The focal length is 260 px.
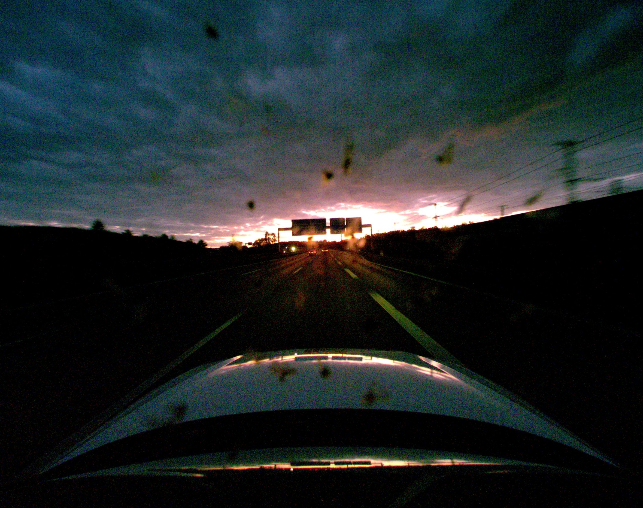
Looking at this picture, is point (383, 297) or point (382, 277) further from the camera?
point (382, 277)

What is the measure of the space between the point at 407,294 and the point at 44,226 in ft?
204

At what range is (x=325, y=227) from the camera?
68.6 metres

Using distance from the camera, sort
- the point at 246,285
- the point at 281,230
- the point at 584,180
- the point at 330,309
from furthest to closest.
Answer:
the point at 281,230 > the point at 584,180 > the point at 246,285 > the point at 330,309

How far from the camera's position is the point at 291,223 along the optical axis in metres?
68.3

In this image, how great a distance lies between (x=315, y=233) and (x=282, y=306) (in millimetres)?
61571

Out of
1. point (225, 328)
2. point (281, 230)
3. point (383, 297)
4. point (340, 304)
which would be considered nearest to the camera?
point (225, 328)

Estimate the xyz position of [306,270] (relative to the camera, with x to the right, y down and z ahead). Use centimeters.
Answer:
(-113, 124, 1982)

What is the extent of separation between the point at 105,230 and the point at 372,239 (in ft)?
199

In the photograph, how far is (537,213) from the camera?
26.2 m

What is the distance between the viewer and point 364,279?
13.5 metres

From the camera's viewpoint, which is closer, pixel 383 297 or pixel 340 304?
pixel 340 304

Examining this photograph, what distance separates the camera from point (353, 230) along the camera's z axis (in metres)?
68.5

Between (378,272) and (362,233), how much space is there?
52.1 meters

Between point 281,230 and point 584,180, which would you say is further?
point 281,230

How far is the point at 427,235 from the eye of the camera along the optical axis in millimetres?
51114

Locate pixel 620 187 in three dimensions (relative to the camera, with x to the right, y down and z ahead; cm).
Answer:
(4090, -905, 3594)

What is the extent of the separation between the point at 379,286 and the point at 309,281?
406cm

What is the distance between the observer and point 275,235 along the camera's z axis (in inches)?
2680

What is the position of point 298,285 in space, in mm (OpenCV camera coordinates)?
(-1015, 1377, 11740)

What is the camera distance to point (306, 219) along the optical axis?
68599 millimetres

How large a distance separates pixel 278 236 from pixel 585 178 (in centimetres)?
5710

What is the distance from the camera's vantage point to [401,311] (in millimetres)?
6470
